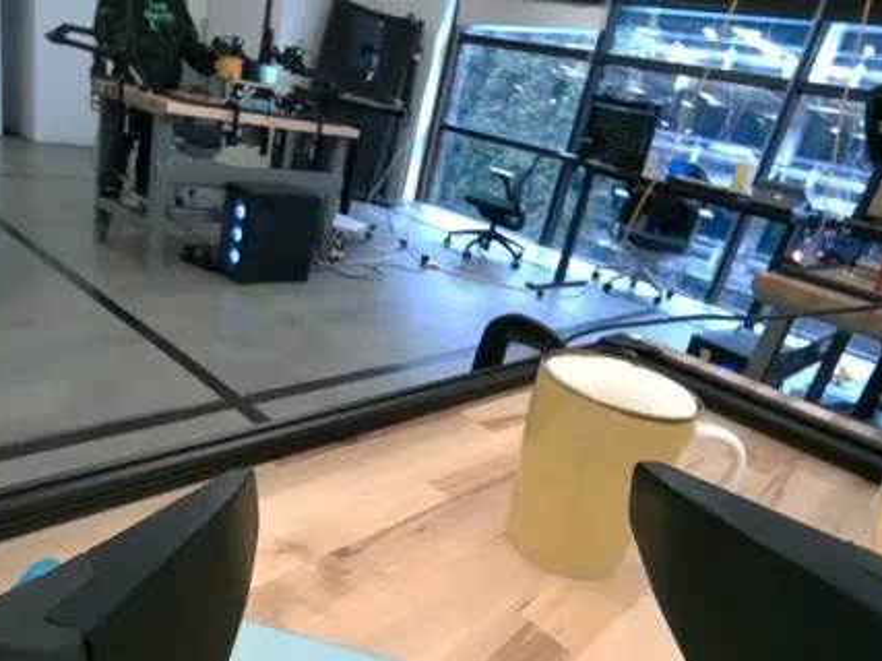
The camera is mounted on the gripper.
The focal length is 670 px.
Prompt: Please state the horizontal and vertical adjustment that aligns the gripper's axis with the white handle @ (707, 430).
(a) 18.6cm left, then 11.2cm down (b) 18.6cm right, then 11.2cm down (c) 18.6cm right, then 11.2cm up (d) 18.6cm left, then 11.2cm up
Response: (b)

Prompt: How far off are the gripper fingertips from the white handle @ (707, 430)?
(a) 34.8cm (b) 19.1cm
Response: (a)

